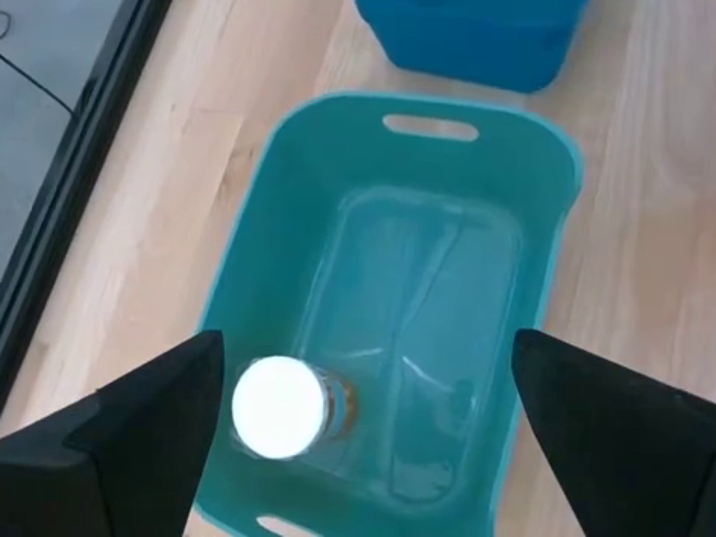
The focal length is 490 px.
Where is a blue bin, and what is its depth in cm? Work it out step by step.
Pixel: (486, 37)
Endpoints: (379, 41), (571, 41)
Size in pixels = 571 - 379 = 192 px
True size ≈ 10.8 cm
Depth = focal length · true size / size in pixels = 490 · 10.8 / 192 = 27.6 cm
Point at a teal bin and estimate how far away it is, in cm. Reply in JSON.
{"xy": [386, 278], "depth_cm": 28.7}
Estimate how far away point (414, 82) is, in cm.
31.9
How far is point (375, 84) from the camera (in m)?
0.328
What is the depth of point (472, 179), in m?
0.263
